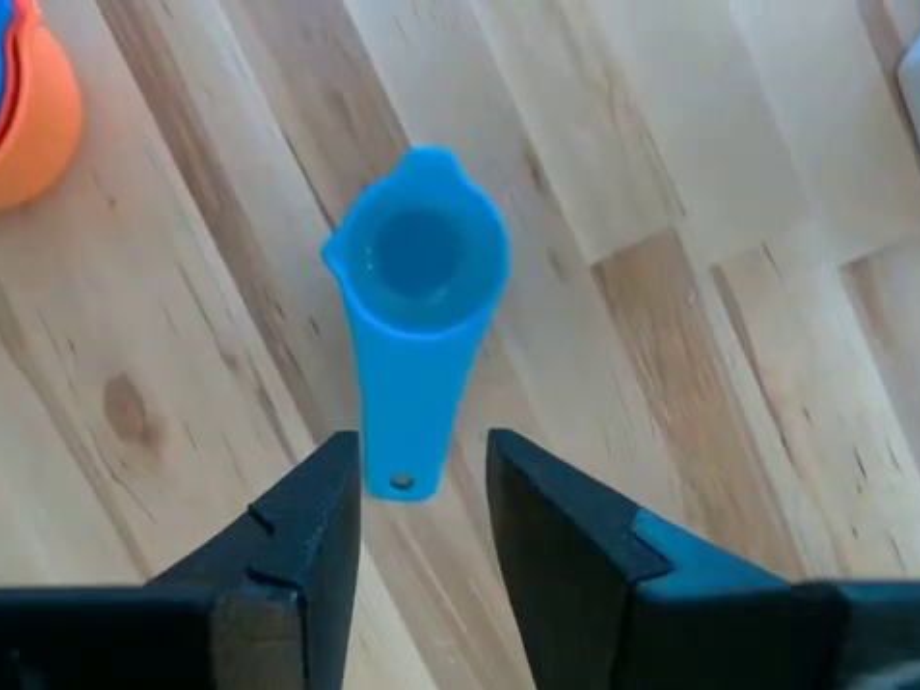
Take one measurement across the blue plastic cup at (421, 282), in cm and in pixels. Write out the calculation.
Real size ~ 10.2 cm
Edge pixels: (399, 164), (451, 434)
Apparent size = sqrt((451 - 399)**2 + (434 - 164)**2) = 275 px
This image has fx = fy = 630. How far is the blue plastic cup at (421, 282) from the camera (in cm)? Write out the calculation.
Depth = focal length * real size / apparent size = 630 * 10.2 / 275 = 23.4 cm
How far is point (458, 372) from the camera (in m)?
0.233
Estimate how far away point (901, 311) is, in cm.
25.2
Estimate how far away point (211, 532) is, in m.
0.266
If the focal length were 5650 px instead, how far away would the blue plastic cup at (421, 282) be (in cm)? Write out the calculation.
Depth = focal length * real size / apparent size = 5650 * 10.2 / 275 = 209.6 cm
